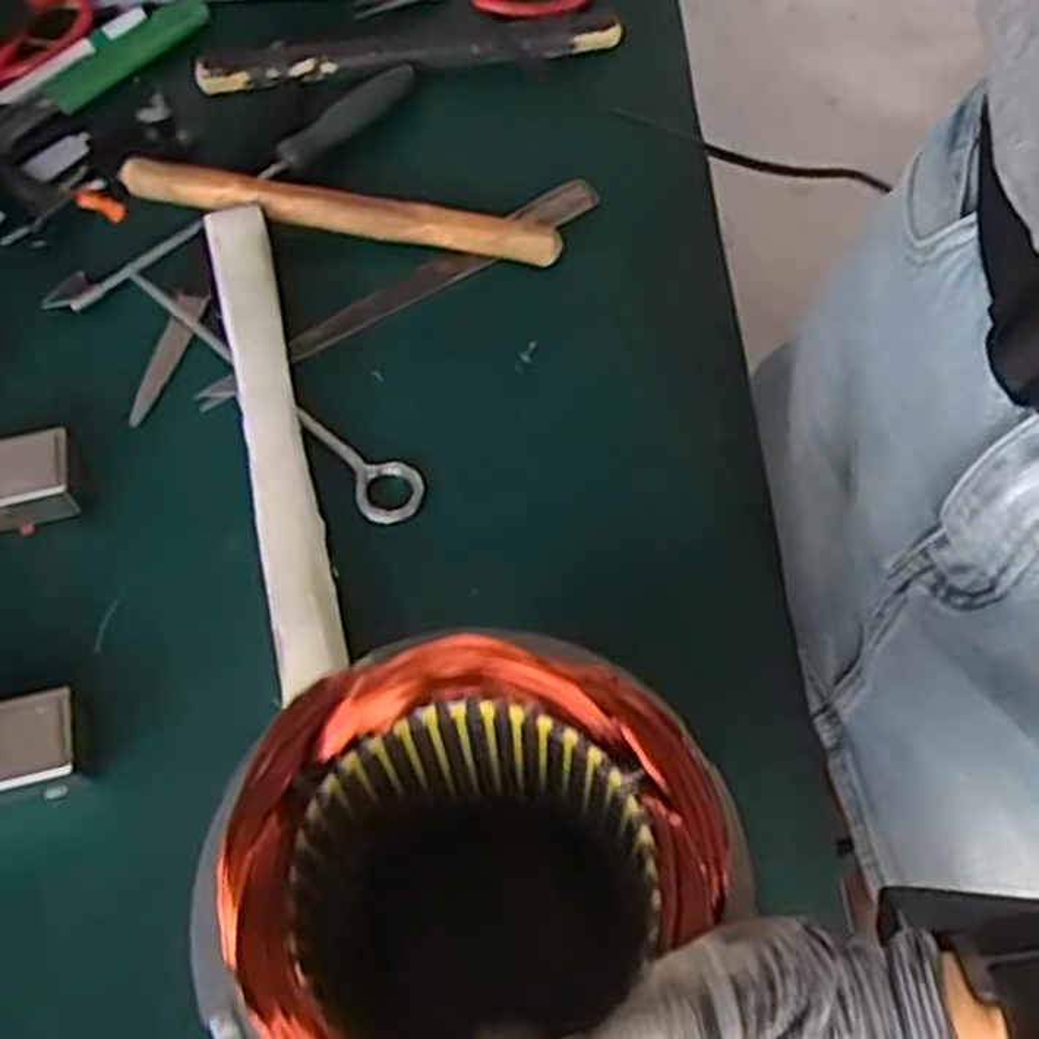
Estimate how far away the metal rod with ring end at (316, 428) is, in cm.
54.7
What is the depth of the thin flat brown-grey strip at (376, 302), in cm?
57.3
